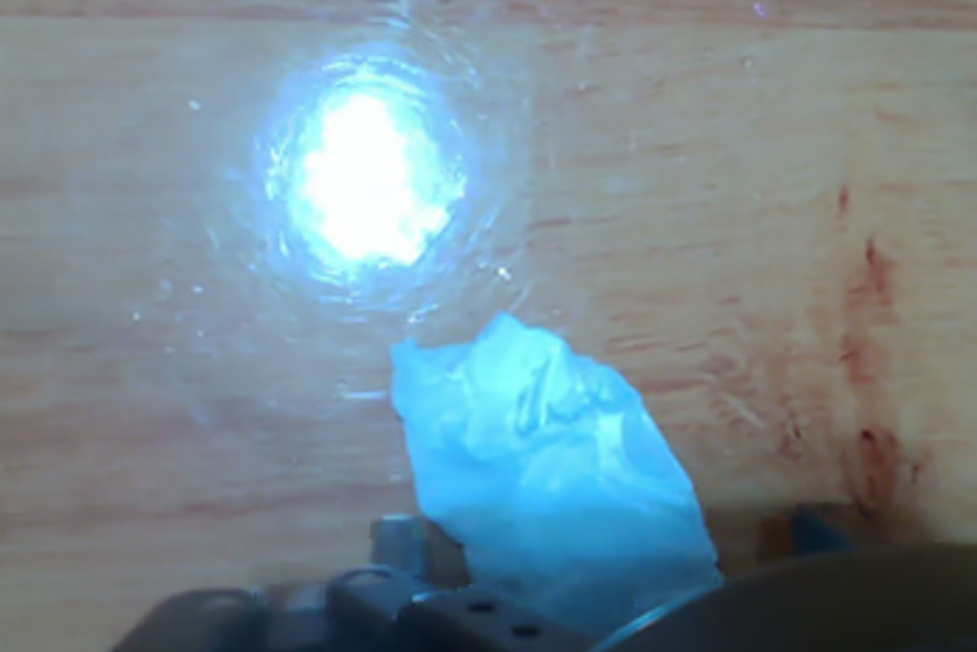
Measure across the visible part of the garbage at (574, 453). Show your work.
Actual span ≈ 4.3 cm
Endpoints: (432, 521), (652, 417)
Span in the image = √((652 − 432)² + (521 − 417)²) = 243 px
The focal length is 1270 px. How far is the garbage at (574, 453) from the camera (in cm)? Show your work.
Depth = focal length × actual span / span in the image = 1270 × 4.3 / 243 = 22.5 cm
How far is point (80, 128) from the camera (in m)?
0.24
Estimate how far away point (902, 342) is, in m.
0.24
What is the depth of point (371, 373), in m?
0.24
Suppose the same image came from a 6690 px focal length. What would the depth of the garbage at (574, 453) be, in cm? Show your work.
Depth = focal length × actual span / span in the image = 6690 × 4.3 / 243 = 118.4 cm
